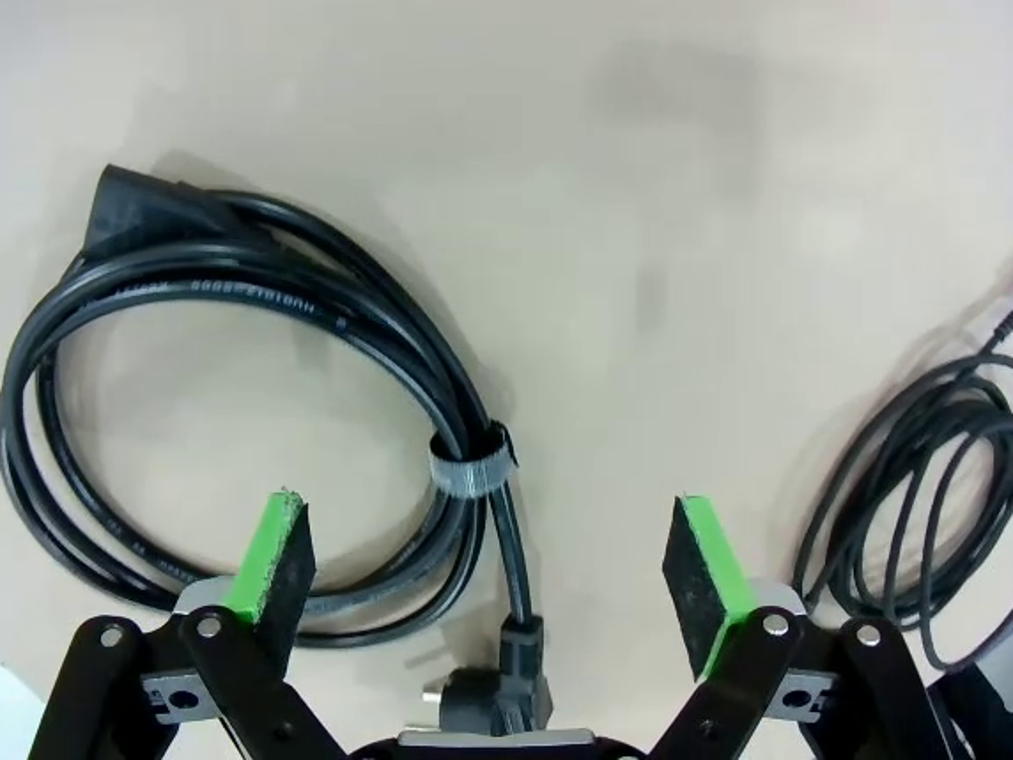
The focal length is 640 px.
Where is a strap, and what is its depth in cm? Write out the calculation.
Position in the image: (470, 473)
Opposite edges: (430, 469), (514, 457)
Size in the image = sqrt((514 - 430)**2 + (469 - 457)**2) = 85 px
Real size ~ 2.3 cm
Depth = focal length * real size / size in the image = 640 * 2.3 / 85 = 17.3 cm
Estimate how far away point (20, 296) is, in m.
0.155
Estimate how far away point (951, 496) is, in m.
0.224
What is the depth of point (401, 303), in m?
0.159
